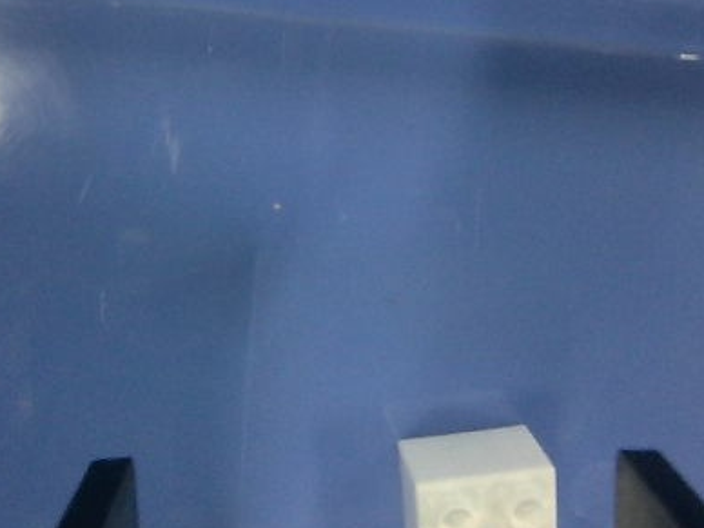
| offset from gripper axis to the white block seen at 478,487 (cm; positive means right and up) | 2.5, -1.3 |
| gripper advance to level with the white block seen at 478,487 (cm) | 2.3 |
